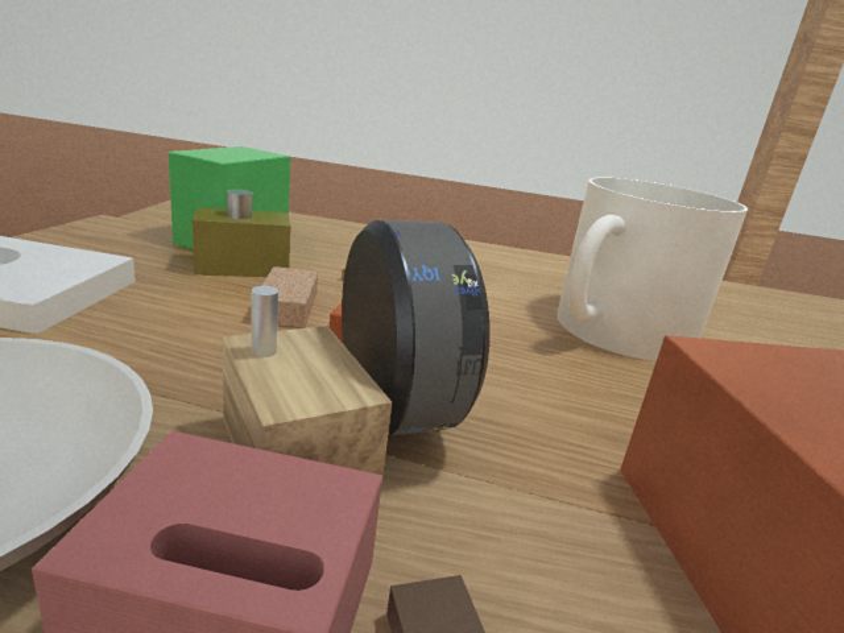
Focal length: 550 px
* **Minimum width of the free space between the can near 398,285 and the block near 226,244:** 5.0 inches
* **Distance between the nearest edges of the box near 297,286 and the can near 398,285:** 2.0 inches
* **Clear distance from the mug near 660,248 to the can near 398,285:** 3.7 inches
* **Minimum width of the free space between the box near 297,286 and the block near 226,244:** 0.9 inches
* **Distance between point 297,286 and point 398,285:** 6.0 inches
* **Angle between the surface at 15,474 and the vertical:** 90°
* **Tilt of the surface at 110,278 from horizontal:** 90°
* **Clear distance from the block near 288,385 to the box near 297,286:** 3.0 inches
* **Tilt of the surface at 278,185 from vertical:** 0°
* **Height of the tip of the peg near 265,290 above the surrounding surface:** 0.9 inches
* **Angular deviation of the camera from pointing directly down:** 67°
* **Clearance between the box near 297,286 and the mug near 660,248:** 5.7 inches
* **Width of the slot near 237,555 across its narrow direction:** 0.4 inches
